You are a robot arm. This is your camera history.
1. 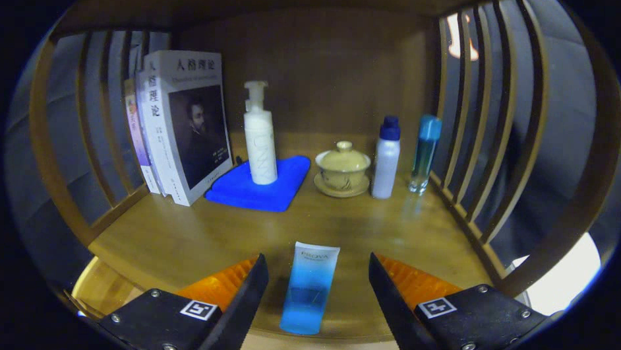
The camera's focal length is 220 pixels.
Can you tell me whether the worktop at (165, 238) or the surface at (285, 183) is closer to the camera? The worktop at (165, 238) is the nearer one.
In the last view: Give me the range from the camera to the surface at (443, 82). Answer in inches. The depth is 11.3 in.
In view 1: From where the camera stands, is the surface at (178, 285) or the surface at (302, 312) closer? That would be the surface at (302, 312).
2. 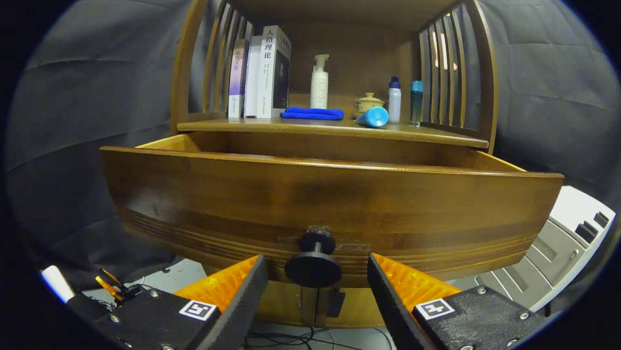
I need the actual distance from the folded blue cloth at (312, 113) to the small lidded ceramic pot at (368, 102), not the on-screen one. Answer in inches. Around 5.5 in, point to point.
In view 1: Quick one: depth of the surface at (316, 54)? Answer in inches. 12.4 in or so.
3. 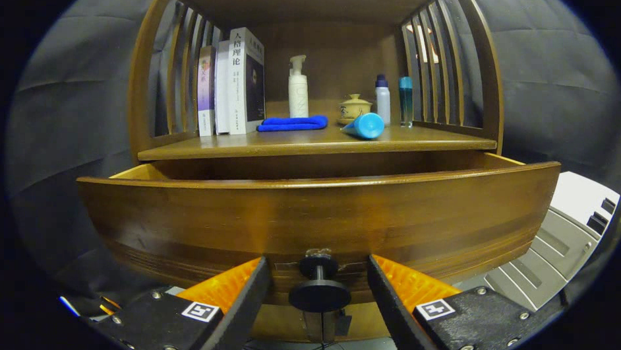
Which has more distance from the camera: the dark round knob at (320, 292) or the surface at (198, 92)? The surface at (198, 92) lies farther out.
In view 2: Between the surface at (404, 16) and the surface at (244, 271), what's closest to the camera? It's the surface at (244, 271).
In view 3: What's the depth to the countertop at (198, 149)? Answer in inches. The depth is 9.5 in.
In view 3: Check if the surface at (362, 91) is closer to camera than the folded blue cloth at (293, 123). No
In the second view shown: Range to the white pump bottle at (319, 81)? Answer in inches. 19.0 in.
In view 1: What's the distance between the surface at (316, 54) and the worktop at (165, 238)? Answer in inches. About 15.6 in apart.
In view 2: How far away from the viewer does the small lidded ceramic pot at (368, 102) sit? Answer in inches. Roughly 18.7 in from the viewpoint.
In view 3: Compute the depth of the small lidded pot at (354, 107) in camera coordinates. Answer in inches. Looks like 17.0 in.
